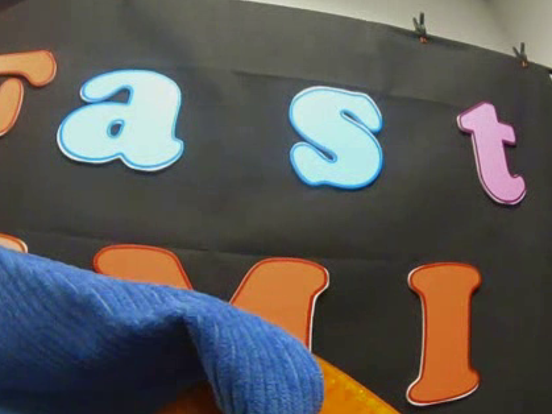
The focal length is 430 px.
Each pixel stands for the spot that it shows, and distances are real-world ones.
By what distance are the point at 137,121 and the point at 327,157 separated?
1.168ft

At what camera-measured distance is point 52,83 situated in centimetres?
73.1

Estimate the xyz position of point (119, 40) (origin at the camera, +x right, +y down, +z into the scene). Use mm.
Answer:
(-342, -405, 808)

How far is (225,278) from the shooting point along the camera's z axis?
63.6 centimetres

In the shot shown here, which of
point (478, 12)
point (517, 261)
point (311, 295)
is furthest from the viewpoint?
point (478, 12)

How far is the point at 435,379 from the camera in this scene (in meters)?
0.631

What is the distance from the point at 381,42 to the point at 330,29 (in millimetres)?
135

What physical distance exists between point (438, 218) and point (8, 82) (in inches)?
35.95

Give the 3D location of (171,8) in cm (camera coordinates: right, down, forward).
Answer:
(-24.7, -52.8, 87.9)

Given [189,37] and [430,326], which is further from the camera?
[189,37]

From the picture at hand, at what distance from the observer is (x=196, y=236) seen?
0.656m

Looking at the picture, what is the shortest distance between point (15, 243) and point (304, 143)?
1.801ft

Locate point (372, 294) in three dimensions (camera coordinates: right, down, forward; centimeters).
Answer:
(15.7, 16.5, 66.9)

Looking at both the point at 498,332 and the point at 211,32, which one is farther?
the point at 211,32

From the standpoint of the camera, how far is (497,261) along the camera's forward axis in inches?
29.68

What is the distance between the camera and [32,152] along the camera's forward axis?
664 mm

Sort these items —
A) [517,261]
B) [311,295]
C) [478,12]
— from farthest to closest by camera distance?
1. [478,12]
2. [517,261]
3. [311,295]

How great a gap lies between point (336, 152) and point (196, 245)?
32.3 cm

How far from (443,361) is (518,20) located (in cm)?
235.2

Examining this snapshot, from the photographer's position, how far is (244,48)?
859mm

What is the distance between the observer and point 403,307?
673mm

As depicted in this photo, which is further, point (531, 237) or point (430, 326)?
point (531, 237)

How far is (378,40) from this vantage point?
37.73 inches
